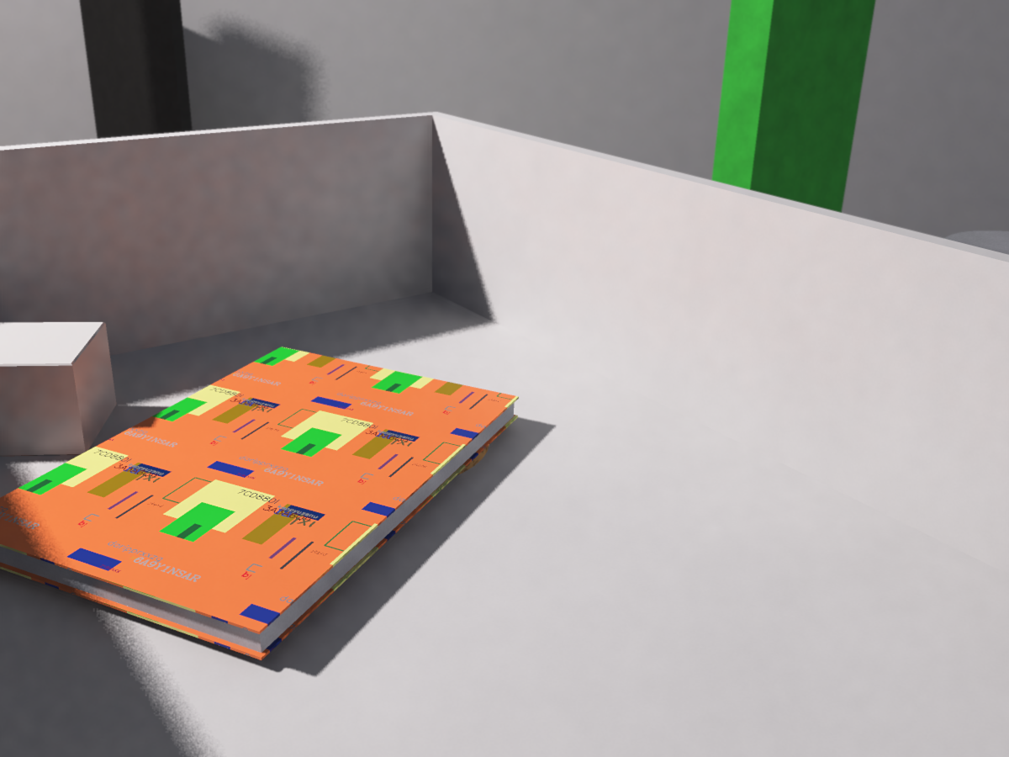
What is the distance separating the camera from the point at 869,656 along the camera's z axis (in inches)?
13.35

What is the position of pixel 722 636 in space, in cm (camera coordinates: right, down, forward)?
(7.5, 8.9, 34.7)

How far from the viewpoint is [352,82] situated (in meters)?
3.482

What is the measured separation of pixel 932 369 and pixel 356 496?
0.231 metres

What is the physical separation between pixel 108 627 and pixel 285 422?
0.136m

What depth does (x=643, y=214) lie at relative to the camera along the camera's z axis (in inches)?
19.85

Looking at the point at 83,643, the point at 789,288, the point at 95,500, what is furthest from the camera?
the point at 789,288

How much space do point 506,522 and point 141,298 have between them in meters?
0.274

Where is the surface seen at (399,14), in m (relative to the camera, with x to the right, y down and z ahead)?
(-0.355, -1.233, 3.425)

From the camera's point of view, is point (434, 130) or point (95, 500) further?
point (434, 130)

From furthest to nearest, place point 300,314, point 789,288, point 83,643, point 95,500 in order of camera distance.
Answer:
point 300,314 → point 789,288 → point 95,500 → point 83,643

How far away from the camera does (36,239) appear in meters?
0.520

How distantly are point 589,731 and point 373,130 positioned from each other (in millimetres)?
418

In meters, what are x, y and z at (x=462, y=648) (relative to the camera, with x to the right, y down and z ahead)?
(-0.014, 0.090, 0.337)

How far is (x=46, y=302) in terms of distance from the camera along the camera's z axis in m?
0.533

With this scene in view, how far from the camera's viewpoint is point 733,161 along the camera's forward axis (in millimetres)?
1999

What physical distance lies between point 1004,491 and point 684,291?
173mm

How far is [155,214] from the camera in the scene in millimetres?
552

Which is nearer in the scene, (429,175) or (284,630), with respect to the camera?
(284,630)

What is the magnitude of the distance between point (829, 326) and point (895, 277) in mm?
38

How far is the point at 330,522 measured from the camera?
14.92 inches

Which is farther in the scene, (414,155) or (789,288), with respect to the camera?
(414,155)

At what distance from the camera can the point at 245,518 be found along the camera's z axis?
380mm
